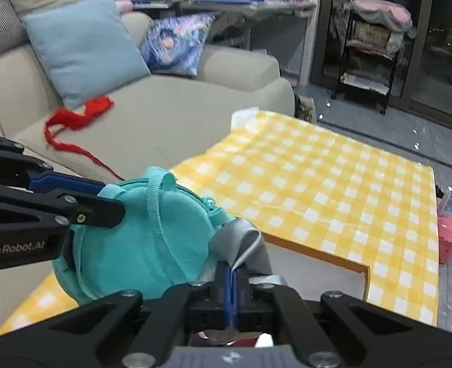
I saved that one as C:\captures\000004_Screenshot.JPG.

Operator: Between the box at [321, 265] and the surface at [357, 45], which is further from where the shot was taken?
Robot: surface at [357, 45]
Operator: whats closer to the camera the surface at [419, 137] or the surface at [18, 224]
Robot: surface at [18, 224]
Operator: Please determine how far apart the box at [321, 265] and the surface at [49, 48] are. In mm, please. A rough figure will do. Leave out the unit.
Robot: 1102
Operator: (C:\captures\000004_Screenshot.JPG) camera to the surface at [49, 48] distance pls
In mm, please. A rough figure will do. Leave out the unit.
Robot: 930
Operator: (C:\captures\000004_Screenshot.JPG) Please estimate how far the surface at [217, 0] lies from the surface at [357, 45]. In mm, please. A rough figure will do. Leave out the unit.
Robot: 1223
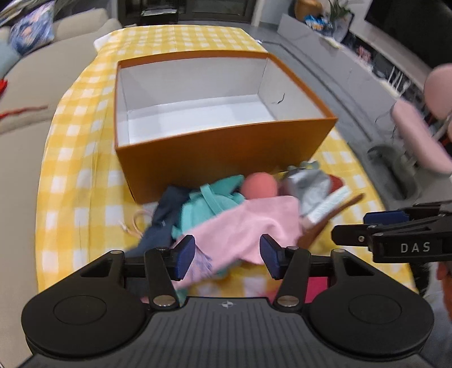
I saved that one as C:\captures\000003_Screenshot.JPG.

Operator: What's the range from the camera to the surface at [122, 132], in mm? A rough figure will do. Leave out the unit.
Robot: 248
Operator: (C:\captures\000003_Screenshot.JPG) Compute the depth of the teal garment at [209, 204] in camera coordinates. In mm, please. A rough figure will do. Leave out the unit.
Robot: 228
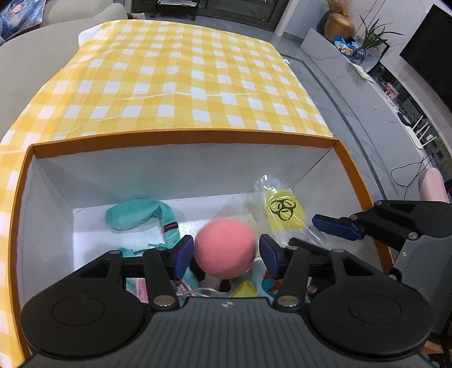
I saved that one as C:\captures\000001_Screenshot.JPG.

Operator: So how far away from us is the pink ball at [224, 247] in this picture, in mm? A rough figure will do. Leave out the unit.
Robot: 135
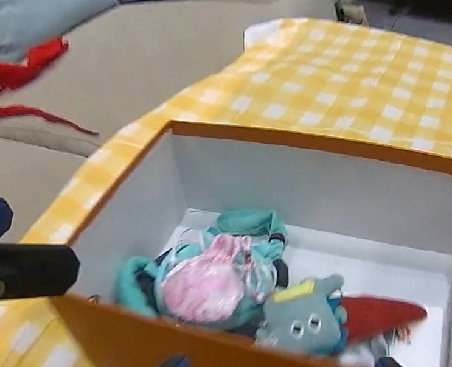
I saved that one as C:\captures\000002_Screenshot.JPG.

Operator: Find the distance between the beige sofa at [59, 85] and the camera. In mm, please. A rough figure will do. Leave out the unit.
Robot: 837
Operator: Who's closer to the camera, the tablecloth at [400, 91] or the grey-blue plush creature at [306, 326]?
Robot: grey-blue plush creature
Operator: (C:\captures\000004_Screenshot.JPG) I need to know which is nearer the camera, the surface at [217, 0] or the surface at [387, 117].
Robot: surface at [217, 0]
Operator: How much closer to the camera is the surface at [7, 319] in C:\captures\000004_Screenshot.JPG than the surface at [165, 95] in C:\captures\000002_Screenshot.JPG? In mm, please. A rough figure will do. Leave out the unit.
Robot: 375
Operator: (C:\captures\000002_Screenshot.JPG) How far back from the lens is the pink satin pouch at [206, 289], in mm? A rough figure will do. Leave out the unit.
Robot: 337
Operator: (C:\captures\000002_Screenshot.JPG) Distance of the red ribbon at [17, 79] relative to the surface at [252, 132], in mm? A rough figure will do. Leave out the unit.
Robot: 648
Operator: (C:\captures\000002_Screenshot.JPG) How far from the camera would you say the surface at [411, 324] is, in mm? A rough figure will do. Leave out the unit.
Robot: 325
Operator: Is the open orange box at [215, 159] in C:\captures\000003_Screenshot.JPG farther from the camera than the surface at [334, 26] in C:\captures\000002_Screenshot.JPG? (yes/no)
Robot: no
